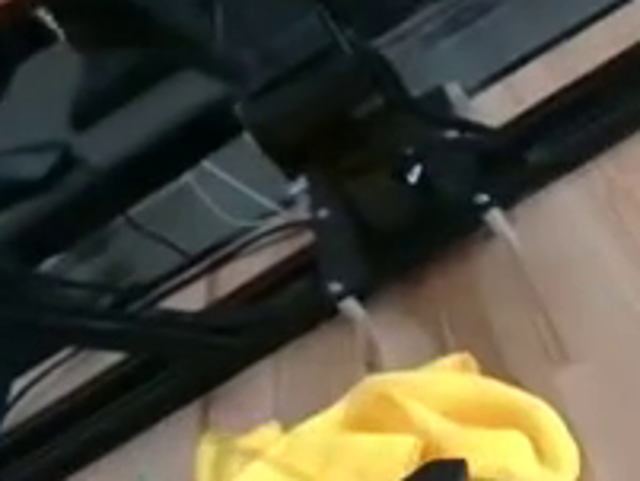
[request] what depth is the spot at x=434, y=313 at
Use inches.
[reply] 24.0 in
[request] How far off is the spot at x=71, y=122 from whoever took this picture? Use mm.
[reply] 1112 mm
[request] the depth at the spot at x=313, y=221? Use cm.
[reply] 73.7 cm
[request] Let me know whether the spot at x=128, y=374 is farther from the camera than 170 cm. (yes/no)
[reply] no
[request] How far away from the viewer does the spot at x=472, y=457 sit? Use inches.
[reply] 18.0 in
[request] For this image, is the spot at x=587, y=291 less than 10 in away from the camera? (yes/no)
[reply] no
